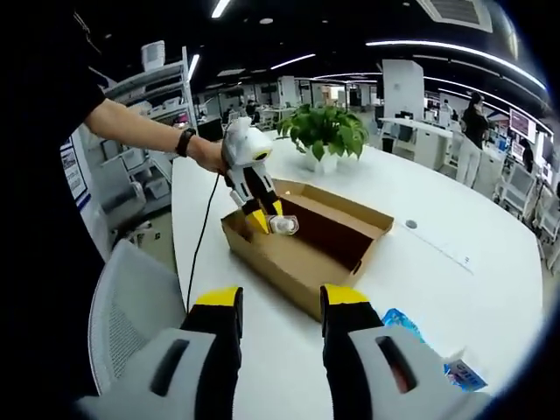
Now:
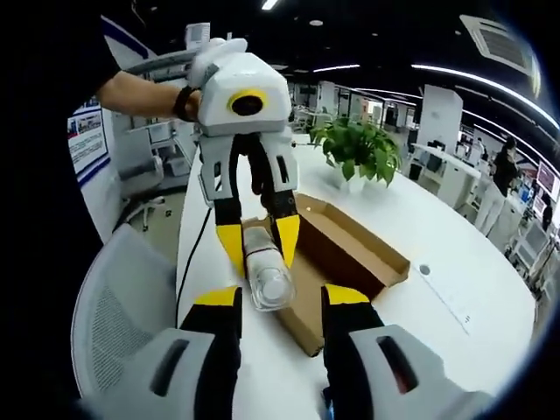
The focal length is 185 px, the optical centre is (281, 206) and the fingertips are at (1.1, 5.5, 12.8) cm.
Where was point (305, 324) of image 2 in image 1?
[309, 288]
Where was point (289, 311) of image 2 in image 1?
[291, 281]
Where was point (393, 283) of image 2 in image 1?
[380, 235]
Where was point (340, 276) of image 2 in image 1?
[331, 243]
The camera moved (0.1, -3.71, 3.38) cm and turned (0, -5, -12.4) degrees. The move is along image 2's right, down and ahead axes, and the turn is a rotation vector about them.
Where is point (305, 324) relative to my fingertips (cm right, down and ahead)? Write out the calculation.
Same point in image 1: (309, 288)
Lens distortion: too large to triangulate
Depth by eye ≈ 21.4 cm
Right of the camera ≈ 3.4 cm
Down from the camera ≈ 16.0 cm
Offset = (right, down, depth) - fingertips = (3.4, 16.0, 21.4) - (1.1, 5.5, 12.8) = (2.3, 10.5, 8.6) cm
Is that point where the fingertips would close? no
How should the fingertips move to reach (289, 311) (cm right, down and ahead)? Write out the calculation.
Same point in image 1: (291, 281)
Lens distortion: too large to triangulate
Depth by eye ≈ 24.8 cm
Right of the camera ≈ 1.2 cm
Down from the camera ≈ 15.8 cm
Offset = (right, down, depth) - fingertips = (1.2, 15.8, 24.8) - (1.1, 5.5, 12.8) = (0.1, 10.3, 12.0) cm
Is that point where the fingertips would close? no
